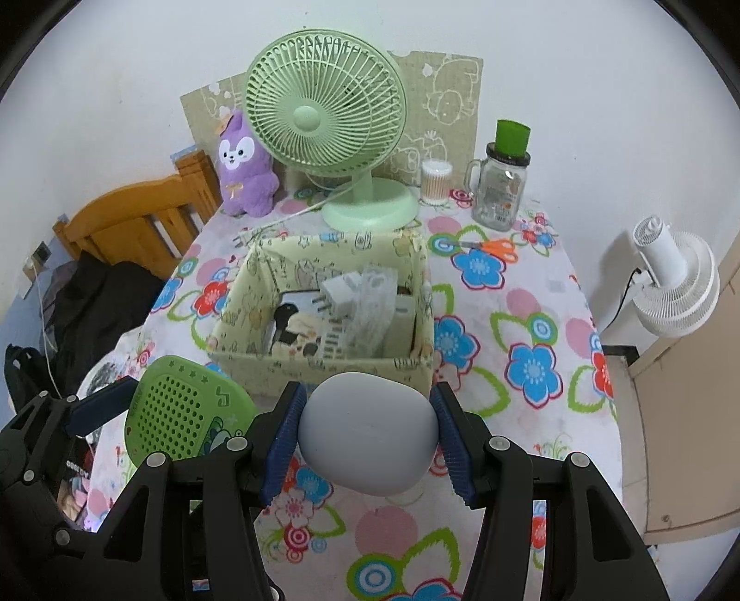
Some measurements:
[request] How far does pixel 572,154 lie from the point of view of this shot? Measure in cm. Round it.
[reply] 40
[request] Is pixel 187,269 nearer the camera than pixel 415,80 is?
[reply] No
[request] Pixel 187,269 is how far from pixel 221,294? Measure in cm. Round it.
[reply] 12
